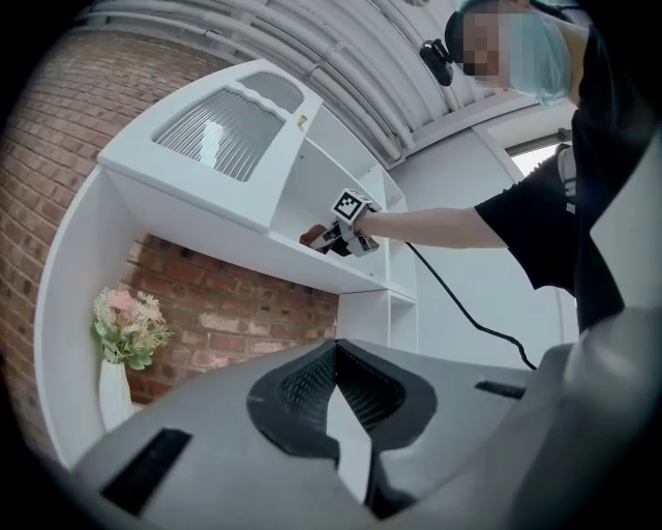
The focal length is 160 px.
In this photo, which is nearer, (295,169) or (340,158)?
(295,169)

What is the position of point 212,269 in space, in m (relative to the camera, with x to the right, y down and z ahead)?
(-0.368, 0.020, 0.414)

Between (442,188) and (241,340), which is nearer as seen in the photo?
(241,340)

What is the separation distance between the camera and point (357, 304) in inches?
22.15

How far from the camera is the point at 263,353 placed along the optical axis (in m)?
0.464

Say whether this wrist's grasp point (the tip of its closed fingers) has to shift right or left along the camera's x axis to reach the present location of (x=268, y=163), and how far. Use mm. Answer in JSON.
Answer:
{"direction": "left", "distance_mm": 125}

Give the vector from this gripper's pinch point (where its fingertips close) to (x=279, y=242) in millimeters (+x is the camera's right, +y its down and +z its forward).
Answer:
(-99, -89, 153)

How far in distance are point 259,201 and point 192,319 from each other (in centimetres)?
40.3

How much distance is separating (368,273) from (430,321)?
2.319 feet

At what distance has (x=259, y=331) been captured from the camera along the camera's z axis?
47.5 cm

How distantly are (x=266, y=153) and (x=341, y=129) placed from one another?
0.530m

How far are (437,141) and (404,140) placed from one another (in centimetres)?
53.3

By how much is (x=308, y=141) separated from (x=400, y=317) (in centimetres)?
77.8

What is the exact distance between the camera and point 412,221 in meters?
0.306

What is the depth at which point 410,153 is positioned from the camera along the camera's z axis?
1.296 metres

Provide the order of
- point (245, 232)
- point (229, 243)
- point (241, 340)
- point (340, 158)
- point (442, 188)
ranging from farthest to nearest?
point (442, 188), point (340, 158), point (241, 340), point (229, 243), point (245, 232)

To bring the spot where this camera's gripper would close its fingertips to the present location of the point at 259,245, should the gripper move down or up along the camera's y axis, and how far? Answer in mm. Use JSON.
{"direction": "up", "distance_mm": 87}

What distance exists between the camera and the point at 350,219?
0.351 meters

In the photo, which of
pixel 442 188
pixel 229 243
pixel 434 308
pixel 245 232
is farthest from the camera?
pixel 442 188

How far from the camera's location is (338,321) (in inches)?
23.82

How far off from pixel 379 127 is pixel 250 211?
1.375 metres

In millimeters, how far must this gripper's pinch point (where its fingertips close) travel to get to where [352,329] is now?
479

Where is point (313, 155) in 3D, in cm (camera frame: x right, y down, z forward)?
(-5.4, -32.2, 41.2)

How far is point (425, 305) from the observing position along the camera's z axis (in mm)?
949

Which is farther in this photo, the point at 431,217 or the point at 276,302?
the point at 276,302

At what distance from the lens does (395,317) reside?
0.701m

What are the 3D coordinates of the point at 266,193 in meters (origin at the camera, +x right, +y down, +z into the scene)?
(-0.108, -0.116, 0.234)
